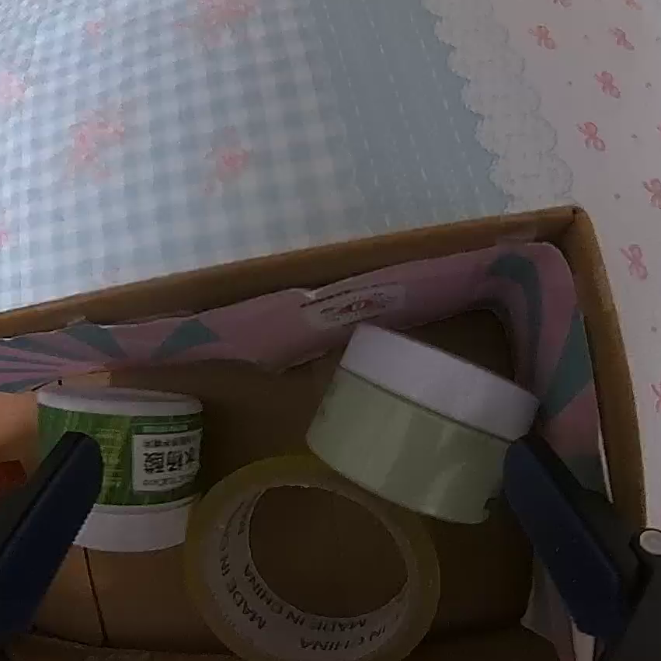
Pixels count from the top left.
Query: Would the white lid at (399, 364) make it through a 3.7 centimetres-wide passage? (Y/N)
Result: Y
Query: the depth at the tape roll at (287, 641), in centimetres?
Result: Somewhere near 14.8 centimetres.
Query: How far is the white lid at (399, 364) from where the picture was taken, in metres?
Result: Around 0.123 metres.
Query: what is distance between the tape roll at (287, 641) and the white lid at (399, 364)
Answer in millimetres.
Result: roughly 121 millimetres
